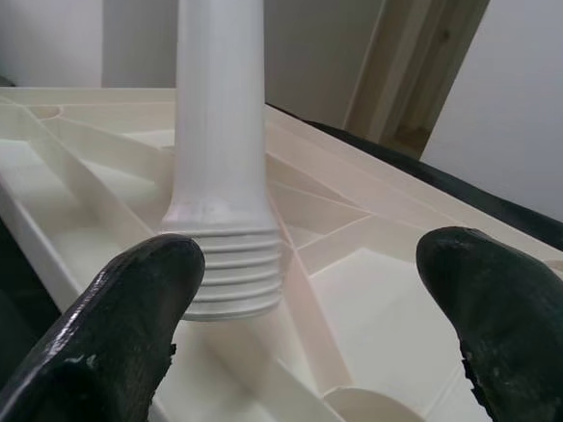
- distance camera point (522, 270)
Tell me briefly.
- 7.3 cm or so.
- distance camera point (473, 363)
Tell me briefly.
- 7.7 cm or so.
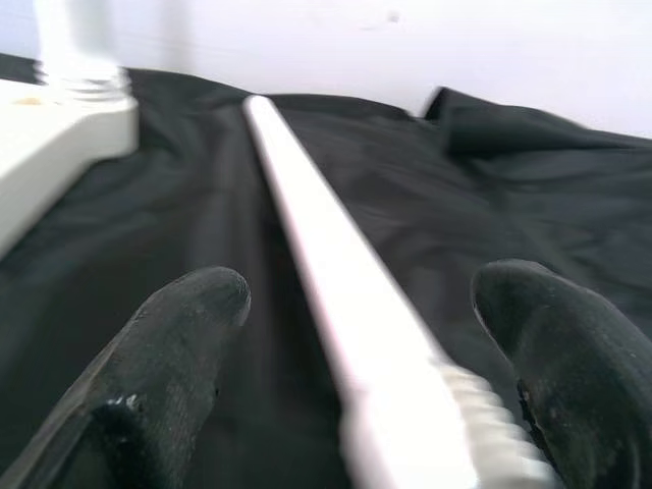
- distance camera point (134, 321)
Tell me briefly.
- 7.0 cm or so.
- distance camera point (268, 41)
Tell me briefly.
- 49.7 cm or so.
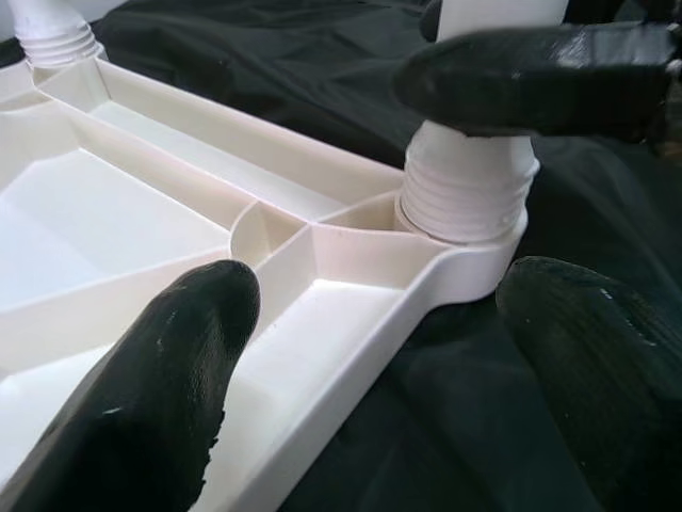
- distance camera point (268, 473)
Tell me briefly.
- 13.2 cm or so.
- distance camera point (263, 344)
Tell me briefly.
- 18.5 cm or so.
